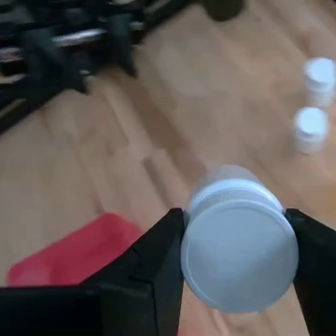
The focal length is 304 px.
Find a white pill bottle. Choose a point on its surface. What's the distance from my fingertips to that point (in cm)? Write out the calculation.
Where the fingertips would meet: at (239, 219), depth ≈ 10.9 cm
White pill bottle: at (235, 245), depth ≈ 8.8 cm
Ahead = object depth - fingertip depth = 8.8 - 10.9 = -2.1 cm
Right of the fingertips ≈ -0.3 cm
Down from the fingertips ≈ 0.4 cm
Straight-line distance = sqrt(ahead^2 + right^2 + down^2) = sqrt((-2.1)^2 + (-0.3)^2 + 0.4^2) = 2.2 cm
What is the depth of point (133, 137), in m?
0.510
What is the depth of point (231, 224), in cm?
8.8
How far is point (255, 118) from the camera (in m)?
0.466
